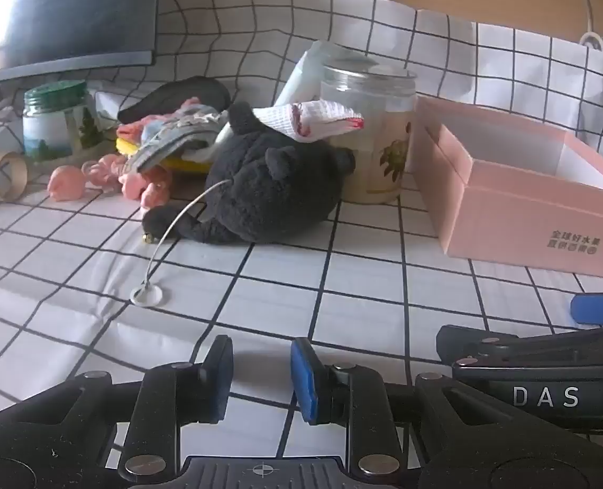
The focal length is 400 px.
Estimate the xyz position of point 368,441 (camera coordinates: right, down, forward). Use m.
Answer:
(0.013, 0.037, 0.066)

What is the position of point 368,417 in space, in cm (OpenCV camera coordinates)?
(1.4, 3.5, 7.5)

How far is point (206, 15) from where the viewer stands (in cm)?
41.8

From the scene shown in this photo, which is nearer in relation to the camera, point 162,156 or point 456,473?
point 456,473

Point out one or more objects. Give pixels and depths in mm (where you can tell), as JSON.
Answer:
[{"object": "open pink box", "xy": [550, 228], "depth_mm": 227}, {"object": "green-lidded jar", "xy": [56, 122], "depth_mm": 296}, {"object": "tall clear jar", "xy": [376, 138]}, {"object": "dark grey plush toy", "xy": [271, 191], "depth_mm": 205}, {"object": "ring", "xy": [149, 297]}, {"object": "tape roll", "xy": [3, 175], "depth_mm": 257}]

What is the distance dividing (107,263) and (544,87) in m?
0.485

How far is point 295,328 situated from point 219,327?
3.6 cm

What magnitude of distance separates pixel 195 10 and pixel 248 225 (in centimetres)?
35.7

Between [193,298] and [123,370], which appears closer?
[123,370]

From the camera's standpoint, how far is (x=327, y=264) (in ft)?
0.761

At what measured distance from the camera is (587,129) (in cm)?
37.1

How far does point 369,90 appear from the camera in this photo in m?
0.257

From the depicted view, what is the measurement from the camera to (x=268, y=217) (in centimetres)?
21.4

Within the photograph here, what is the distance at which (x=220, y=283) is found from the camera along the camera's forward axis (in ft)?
0.686

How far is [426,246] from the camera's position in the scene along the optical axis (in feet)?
0.845

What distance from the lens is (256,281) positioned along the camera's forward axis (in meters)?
0.213

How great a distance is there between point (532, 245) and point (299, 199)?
0.536 feet

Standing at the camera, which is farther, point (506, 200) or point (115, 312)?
point (506, 200)
